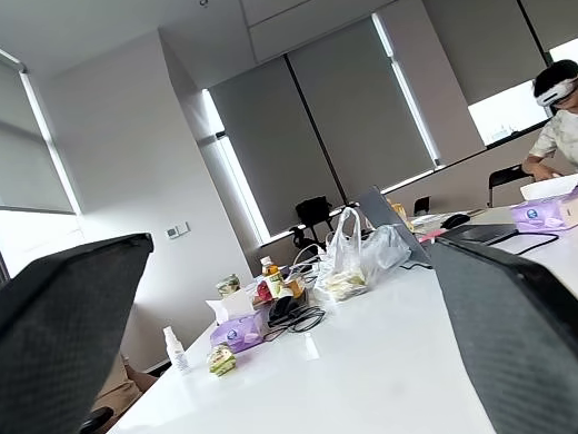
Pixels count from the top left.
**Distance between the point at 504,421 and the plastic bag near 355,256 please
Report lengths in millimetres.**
Just about 811 mm.

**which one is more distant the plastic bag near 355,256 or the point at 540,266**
The plastic bag near 355,256.

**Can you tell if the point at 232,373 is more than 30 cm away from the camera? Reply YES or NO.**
YES

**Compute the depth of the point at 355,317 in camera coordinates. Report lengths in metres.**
About 0.700 m.

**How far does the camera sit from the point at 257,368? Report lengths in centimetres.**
Roughly 65.4 cm.

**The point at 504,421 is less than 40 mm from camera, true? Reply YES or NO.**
NO

